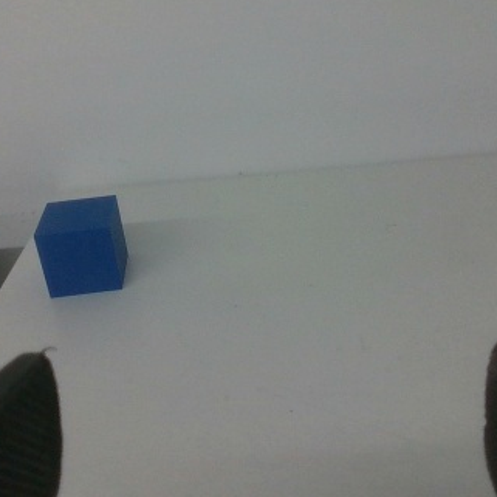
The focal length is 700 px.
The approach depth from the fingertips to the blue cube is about 328 millimeters.
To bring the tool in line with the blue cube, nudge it left.
